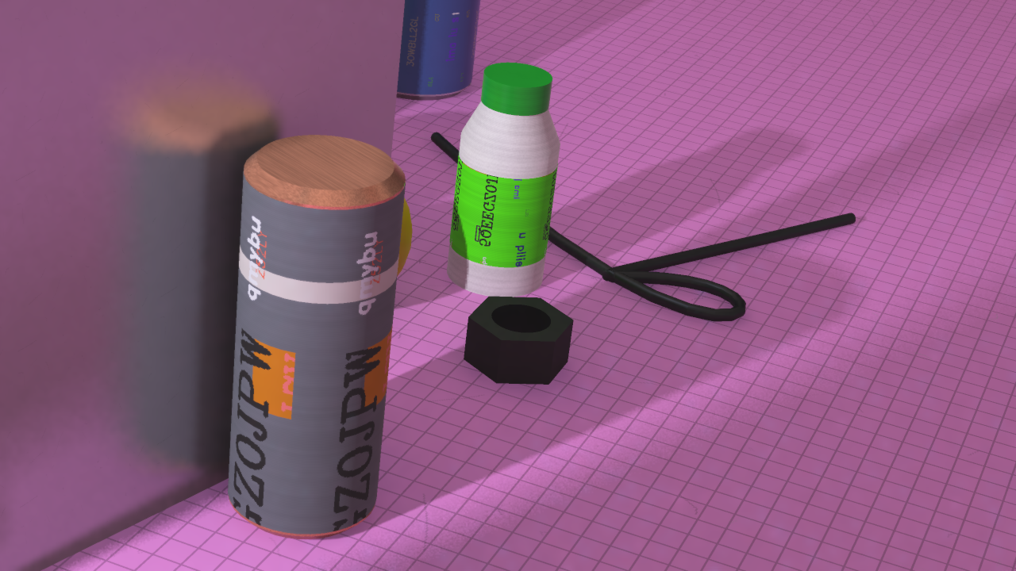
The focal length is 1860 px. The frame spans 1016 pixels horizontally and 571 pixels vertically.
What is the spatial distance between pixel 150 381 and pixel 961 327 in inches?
15.79

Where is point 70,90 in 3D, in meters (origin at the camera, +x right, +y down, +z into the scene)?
(-0.130, -0.058, 0.550)

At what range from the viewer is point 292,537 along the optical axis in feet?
2.122

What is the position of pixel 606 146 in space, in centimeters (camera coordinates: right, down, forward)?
(5.3, -7.5, 100.5)

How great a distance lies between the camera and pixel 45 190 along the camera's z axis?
0.557 metres

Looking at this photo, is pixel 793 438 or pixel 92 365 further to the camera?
pixel 793 438

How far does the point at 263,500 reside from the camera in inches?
25.21

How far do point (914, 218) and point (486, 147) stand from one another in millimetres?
272

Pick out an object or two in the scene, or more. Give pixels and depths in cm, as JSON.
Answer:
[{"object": "nut", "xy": [518, 340], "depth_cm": 75.4}, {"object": "bottle", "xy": [505, 185], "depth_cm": 80.6}]

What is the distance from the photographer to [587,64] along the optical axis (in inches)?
44.00

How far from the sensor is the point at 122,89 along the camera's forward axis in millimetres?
567

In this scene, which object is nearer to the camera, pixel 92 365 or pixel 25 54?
pixel 25 54

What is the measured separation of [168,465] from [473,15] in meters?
0.446

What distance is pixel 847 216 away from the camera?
0.941 meters

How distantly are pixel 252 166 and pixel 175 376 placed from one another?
0.269 feet

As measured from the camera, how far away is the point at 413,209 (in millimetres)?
905

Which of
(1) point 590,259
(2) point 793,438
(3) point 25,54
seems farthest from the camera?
(1) point 590,259

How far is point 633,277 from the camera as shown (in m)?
0.855
